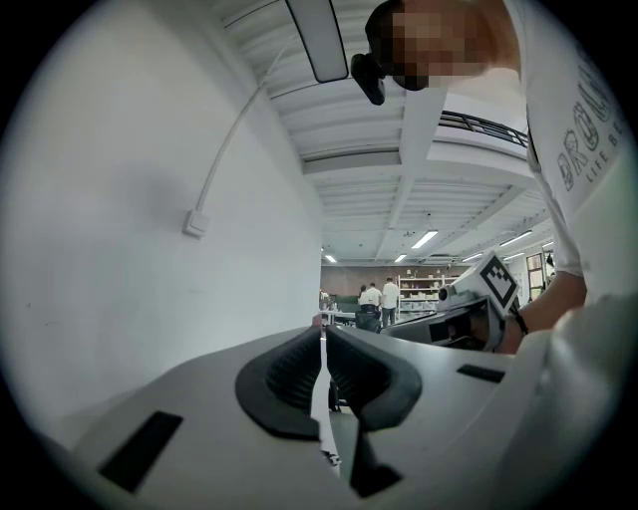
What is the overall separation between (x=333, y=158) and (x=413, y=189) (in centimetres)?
137.1

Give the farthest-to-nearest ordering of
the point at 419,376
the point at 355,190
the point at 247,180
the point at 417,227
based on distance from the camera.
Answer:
the point at 417,227 → the point at 355,190 → the point at 247,180 → the point at 419,376

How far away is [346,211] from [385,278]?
8.705 ft

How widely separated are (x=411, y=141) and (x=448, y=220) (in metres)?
2.674

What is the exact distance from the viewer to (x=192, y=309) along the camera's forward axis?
0.476 meters

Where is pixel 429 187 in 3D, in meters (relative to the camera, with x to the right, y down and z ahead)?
(1.672, -0.997, 1.927)

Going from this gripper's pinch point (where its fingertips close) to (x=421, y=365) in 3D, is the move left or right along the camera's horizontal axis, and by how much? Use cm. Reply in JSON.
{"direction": "right", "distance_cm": 3.2}

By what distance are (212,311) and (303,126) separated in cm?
167.2

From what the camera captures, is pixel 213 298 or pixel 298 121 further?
pixel 298 121

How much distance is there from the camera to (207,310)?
21.45 inches

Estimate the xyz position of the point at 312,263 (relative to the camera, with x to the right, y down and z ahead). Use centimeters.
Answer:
(-10.9, 15.2, 203.1)

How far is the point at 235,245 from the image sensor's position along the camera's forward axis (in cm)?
73.4

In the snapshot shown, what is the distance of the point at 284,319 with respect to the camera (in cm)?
122.8

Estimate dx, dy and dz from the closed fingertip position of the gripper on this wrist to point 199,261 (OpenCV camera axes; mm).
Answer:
(-510, -15, 419)

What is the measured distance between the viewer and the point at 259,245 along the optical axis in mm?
941

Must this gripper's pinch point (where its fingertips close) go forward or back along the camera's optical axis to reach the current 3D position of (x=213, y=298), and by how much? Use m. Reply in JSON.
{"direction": "forward", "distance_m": 0.474}

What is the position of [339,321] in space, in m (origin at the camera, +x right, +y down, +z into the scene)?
(0.532, 1.953, 4.016)

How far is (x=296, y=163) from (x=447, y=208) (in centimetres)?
285.1

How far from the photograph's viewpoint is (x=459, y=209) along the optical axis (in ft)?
7.588

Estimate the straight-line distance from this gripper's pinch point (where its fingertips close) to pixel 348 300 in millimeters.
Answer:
4209

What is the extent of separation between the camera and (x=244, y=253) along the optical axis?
2.637 feet

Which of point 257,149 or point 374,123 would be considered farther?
point 374,123

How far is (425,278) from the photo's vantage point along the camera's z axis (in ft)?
13.670

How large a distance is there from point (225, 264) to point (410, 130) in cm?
172.7

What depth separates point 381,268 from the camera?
4.419 m

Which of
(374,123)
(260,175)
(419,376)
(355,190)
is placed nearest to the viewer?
(419,376)

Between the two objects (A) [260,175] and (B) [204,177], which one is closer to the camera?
(B) [204,177]
